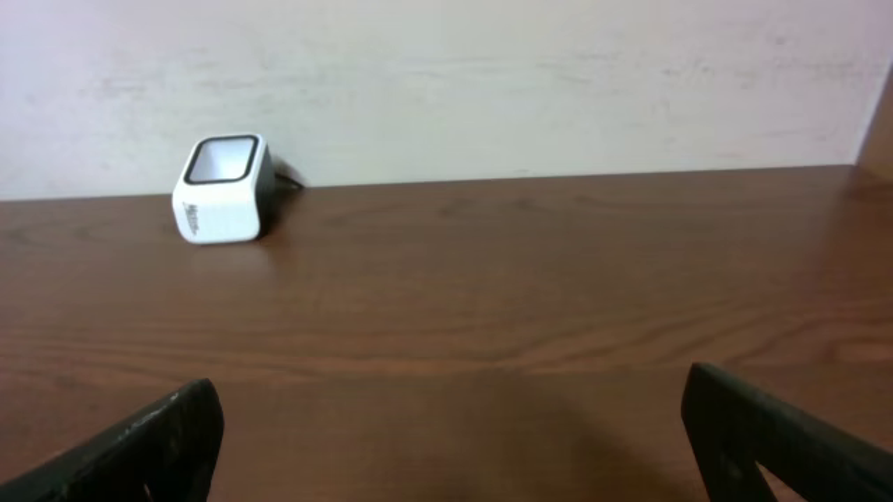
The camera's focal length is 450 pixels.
What's the approach distance from the fingertips to the scanner, in mm? No need to be exact. Leave out the unit.

378

Give the lateral move that would center the gripper on the scanner. [mm] No need to be exact.

left: 233

